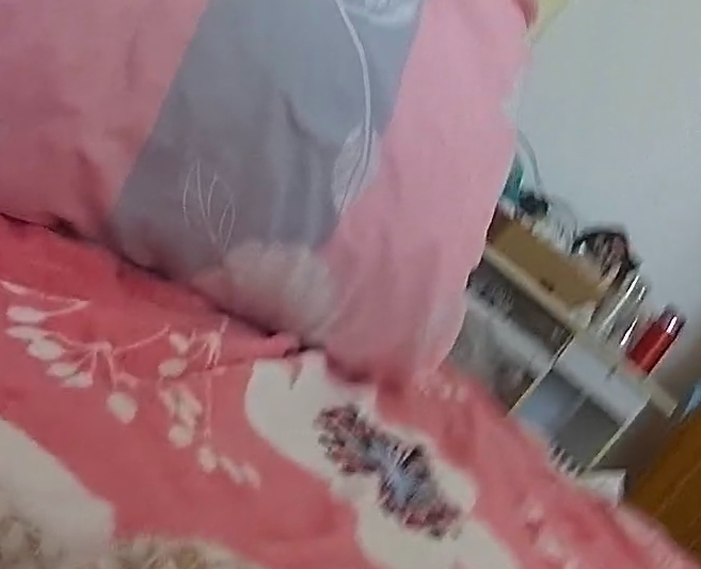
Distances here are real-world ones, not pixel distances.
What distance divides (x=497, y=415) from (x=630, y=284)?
3.994 ft

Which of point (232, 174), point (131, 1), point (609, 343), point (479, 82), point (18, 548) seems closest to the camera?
point (18, 548)

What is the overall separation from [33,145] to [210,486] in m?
0.219

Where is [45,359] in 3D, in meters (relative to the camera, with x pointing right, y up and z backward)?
(-0.128, -0.029, -0.319)

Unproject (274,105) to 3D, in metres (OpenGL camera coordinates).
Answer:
(-0.041, 0.104, -0.450)

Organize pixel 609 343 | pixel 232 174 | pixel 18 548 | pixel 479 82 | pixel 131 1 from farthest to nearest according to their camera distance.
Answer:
pixel 609 343 → pixel 479 82 → pixel 232 174 → pixel 131 1 → pixel 18 548

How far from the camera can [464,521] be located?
0.517 m

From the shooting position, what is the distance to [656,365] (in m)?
2.054

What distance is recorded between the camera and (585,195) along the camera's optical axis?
2.321 m

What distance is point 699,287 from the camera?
2.388 meters

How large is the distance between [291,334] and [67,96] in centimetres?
23.7

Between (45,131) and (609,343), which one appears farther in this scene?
(609,343)

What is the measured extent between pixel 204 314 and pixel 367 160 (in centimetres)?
14.0

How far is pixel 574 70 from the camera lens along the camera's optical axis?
2255mm

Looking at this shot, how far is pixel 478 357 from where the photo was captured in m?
1.801

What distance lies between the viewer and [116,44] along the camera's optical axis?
1.297 ft

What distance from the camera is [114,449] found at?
29.2 cm

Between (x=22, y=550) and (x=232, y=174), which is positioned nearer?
(x=22, y=550)

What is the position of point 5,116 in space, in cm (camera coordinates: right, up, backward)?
(-17.9, 9.7, -39.6)

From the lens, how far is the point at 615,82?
227.0 centimetres

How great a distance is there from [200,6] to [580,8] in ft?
6.868

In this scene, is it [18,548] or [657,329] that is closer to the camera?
[18,548]

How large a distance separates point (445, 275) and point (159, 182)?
235 mm
